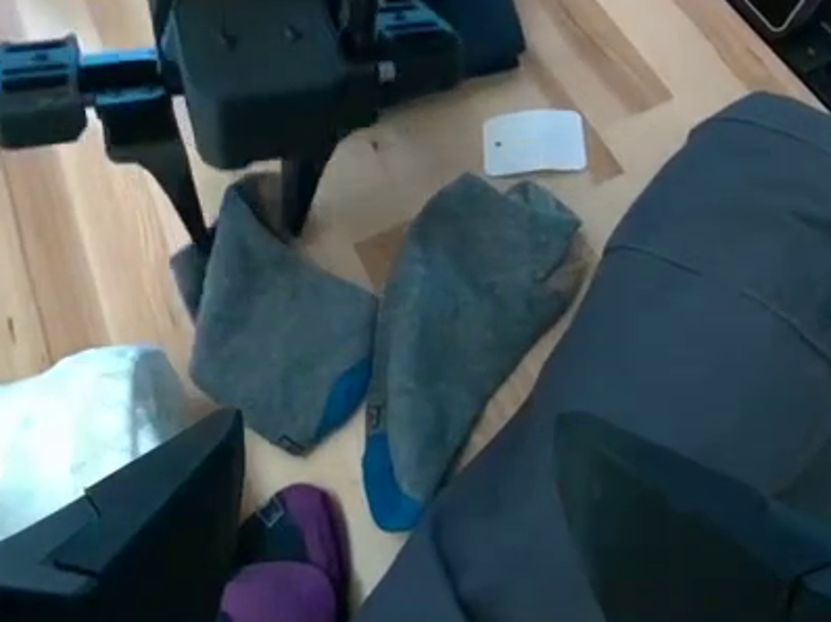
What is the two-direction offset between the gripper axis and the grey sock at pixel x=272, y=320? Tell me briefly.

Shift 0.042 meters to the left and 0.045 meters down.

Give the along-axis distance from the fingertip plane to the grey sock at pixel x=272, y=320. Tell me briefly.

Something like 0.188 meters.

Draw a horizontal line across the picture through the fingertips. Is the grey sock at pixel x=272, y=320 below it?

No.

